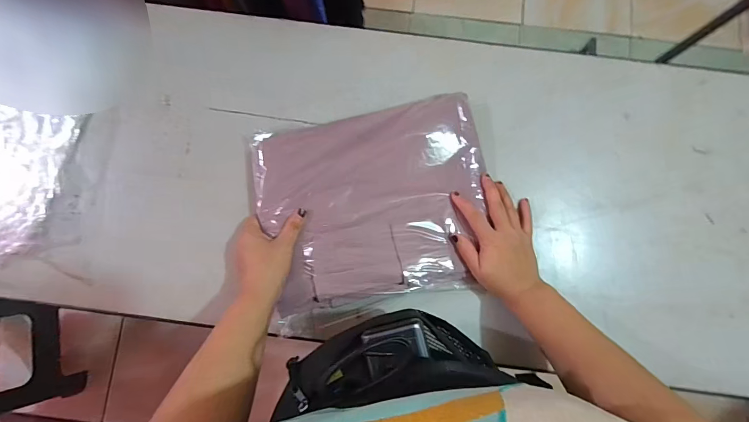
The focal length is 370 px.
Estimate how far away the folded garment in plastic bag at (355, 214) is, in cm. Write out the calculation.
Edge pixels: (252, 210), (483, 159)
Real size ≈ 31.1 cm
Size in pixels = √((483 - 252)² + (210 - 159)²) = 237 px
Depth = focal length · real size / size in pixels = 370 · 31.1 / 237 = 48.6 cm
